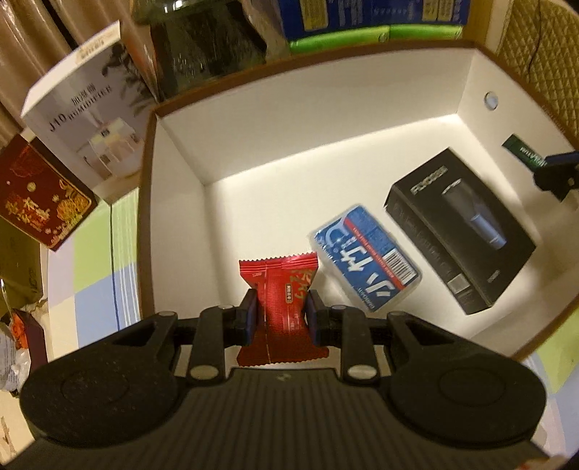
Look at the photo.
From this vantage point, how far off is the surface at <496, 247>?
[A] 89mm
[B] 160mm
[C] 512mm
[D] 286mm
[B] 160mm
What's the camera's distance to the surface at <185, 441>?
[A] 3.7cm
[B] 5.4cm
[A] 3.7cm
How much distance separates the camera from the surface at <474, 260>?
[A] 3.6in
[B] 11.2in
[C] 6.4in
[C] 6.4in
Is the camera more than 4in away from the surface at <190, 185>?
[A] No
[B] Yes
[B] Yes
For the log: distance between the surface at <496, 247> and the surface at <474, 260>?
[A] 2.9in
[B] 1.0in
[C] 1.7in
[B] 1.0in
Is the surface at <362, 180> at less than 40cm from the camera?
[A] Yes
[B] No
[A] Yes
